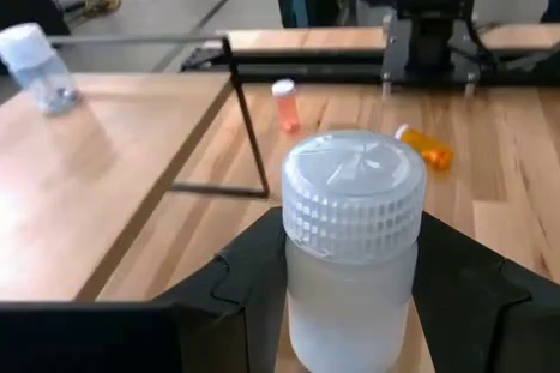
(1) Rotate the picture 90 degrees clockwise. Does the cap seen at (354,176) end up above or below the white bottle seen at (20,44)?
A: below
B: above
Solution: A: below
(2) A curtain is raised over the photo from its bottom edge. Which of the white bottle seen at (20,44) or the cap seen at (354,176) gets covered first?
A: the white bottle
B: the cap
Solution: B: the cap
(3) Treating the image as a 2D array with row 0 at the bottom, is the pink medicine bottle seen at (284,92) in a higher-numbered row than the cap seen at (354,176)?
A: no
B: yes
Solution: B: yes
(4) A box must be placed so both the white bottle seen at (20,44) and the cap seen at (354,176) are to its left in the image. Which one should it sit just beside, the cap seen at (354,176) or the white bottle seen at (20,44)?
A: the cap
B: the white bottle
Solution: A: the cap
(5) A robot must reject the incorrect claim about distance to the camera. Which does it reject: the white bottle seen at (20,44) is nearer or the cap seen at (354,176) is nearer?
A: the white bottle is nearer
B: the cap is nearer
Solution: A: the white bottle is nearer
